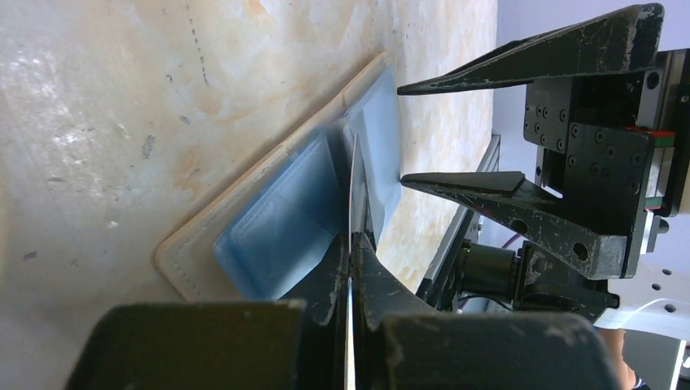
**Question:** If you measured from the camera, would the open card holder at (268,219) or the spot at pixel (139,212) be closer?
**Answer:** the spot at pixel (139,212)

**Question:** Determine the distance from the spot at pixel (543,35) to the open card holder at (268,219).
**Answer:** 14.7 cm

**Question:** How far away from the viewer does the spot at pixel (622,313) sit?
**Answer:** 32.0 cm

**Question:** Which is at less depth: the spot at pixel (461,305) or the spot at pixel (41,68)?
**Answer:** the spot at pixel (41,68)

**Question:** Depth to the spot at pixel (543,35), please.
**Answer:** 15.9 cm

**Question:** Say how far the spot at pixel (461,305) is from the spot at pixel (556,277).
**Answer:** 12.1 cm

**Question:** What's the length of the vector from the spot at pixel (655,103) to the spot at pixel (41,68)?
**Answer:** 18.8 cm

